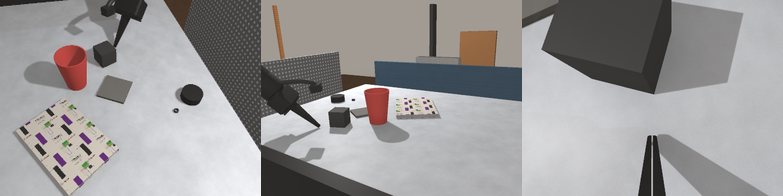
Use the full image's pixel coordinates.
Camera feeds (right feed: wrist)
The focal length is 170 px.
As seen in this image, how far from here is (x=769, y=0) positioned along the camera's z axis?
127 mm

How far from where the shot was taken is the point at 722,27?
0.420 ft

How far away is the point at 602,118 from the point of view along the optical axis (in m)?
0.127

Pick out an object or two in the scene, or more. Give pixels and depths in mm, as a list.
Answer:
- block (612,34): 79 mm

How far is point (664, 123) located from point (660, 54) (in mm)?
49

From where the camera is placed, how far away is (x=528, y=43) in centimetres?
14.6

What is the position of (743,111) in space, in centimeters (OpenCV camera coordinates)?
(6.4, 1.0, 11.6)

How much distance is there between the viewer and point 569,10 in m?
0.084

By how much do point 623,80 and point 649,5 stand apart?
0.044 metres

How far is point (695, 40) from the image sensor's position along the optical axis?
129 millimetres

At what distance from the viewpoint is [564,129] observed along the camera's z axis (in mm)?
129

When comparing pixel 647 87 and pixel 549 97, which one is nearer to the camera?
pixel 647 87

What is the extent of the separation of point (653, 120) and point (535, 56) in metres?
0.116

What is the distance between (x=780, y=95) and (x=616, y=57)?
11.3 centimetres

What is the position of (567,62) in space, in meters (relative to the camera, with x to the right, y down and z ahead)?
(-0.049, -0.020, 0.097)

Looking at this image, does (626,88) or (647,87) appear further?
(626,88)

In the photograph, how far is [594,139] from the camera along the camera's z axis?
0.411 feet
